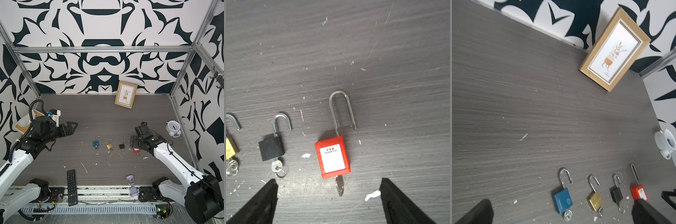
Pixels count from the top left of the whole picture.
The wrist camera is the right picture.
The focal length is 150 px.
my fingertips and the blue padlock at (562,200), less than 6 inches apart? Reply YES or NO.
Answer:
NO
